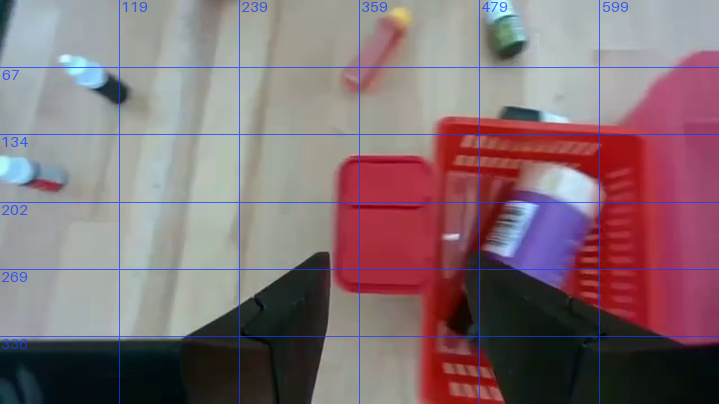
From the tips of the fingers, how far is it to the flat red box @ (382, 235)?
Around 0.058 m.
